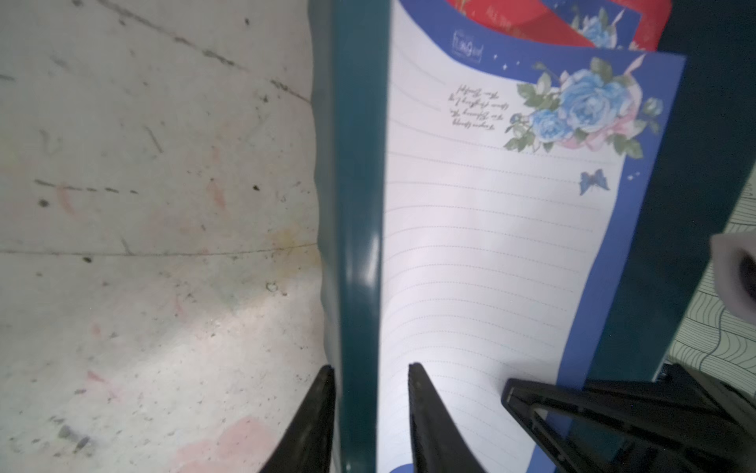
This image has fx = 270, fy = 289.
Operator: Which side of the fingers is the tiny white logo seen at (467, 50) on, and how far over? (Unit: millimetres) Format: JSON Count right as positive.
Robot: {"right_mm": 37}
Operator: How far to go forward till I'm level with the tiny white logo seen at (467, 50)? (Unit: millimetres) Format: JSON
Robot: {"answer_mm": 58}
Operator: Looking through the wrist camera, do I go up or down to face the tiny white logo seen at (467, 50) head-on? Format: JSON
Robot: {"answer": "up"}
